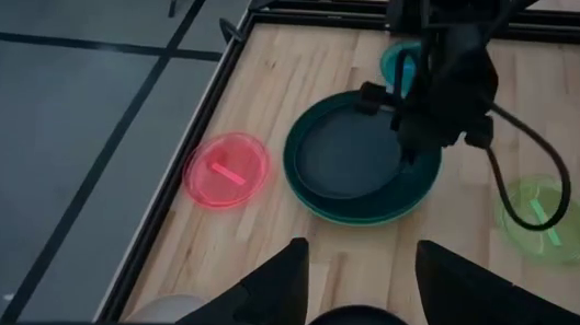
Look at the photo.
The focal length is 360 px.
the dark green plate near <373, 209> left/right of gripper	right
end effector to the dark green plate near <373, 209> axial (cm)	39
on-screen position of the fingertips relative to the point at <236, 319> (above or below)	above
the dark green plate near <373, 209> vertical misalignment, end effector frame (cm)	down 14
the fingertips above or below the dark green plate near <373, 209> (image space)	below
